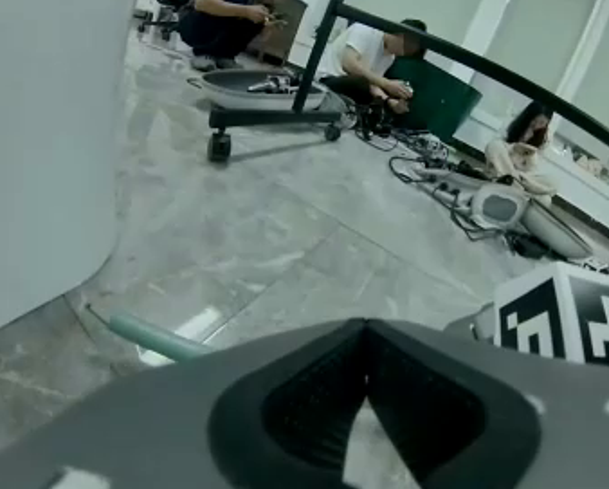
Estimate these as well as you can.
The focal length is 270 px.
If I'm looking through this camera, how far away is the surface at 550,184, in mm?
1283 mm
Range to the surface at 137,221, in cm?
36.1 cm
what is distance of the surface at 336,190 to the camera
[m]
0.618 m
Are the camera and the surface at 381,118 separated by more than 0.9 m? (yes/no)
yes
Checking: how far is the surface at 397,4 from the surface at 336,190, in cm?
257.8 cm
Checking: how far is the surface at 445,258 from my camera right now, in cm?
51.7 cm
